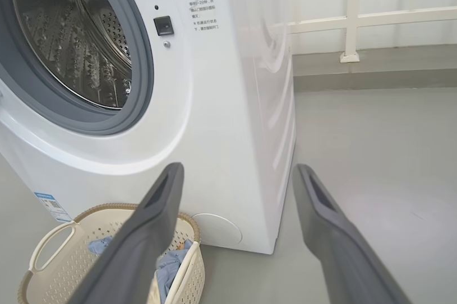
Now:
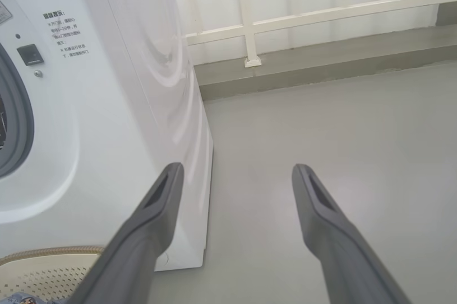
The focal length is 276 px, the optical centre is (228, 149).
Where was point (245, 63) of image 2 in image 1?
[341, 58]
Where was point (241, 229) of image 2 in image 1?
hidden
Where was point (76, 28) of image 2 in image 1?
[212, 3]
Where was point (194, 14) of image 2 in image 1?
[295, 3]
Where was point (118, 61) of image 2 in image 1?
[241, 38]
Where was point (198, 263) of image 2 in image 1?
[269, 251]
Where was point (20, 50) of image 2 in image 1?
[156, 20]
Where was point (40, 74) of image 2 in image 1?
[168, 45]
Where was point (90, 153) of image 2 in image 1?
[196, 125]
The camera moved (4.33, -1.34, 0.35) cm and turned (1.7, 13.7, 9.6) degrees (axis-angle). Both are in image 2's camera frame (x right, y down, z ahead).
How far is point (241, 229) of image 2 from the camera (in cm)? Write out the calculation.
Match in image 1: hidden, so can't triangulate
Depth ≈ 62.9 cm
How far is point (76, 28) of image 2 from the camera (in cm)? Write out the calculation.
Match in image 1: (212, 3)
Lens distortion: small
Corrected for the turn = (212, 3) rotated by (-1.7, -13.7, -9.6) degrees = (120, 16)
Parallax in x = 120 - 76 = 44 px
Pixels from centre = 120 - 228 = -108 px
Depth = (focal length · move right - pixels from centre · move ahead) / parallax = (276 · 4.33 - (-108) · 0.35) / 44 = (1195.08 - (-37.8)) / 44 = 1232.88 / 44 = 28.0 cm
